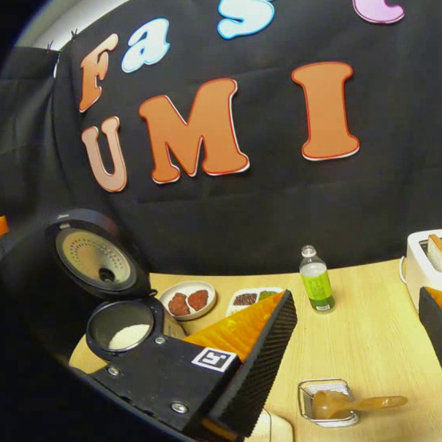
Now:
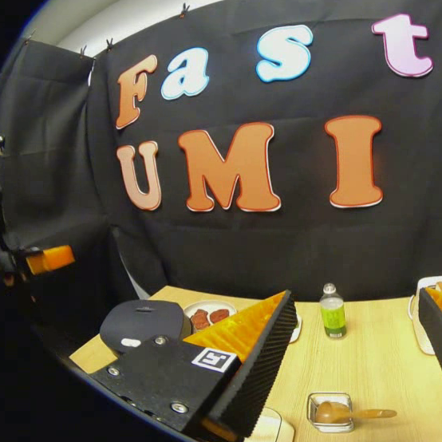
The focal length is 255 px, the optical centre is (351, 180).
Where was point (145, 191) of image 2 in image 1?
[111, 171]
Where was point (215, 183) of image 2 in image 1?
[178, 150]
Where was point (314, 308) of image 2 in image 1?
[296, 279]
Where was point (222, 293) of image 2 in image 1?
[199, 272]
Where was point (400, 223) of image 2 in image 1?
[381, 176]
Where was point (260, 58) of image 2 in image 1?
[221, 17]
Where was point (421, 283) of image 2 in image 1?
[412, 239]
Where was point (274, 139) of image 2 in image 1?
[237, 93]
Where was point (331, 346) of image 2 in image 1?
[319, 321]
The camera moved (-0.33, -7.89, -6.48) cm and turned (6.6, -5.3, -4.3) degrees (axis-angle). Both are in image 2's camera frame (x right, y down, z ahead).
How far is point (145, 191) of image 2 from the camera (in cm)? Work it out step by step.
Same point in image 1: (111, 171)
Lens distortion: too large to triangulate
Estimated depth ≈ 81.8 cm
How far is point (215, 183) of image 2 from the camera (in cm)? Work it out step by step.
Same point in image 1: (178, 150)
Lens distortion: too large to triangulate
Estimated depth ≈ 78.9 cm
